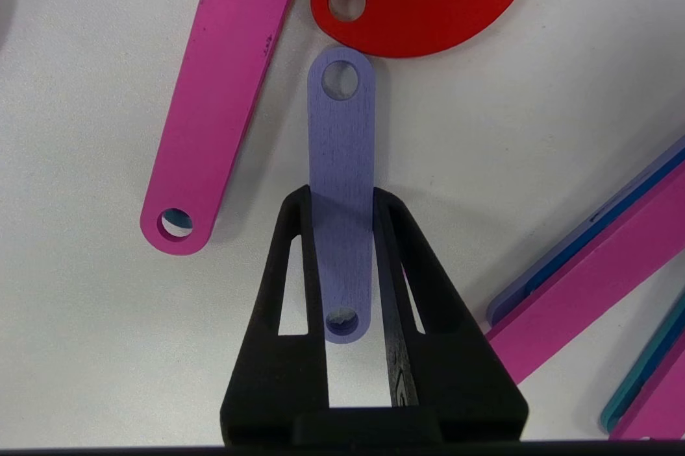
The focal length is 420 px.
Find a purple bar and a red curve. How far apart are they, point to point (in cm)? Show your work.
Purple bar: pixel (342, 151), depth ≈ 11.2 cm
Red curve: pixel (413, 22), depth ≈ 10.5 cm
Gap across the image ≈ 3.6 cm
Depth gap = 11.2 - 10.5 = 0.7 cm
Straight-line distance = √(gap across the image² + depth gap²) = √(3.6² + 0.7²) = 3.7 cm
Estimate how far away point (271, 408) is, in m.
0.065
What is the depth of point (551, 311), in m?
0.126
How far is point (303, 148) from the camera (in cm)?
12.0
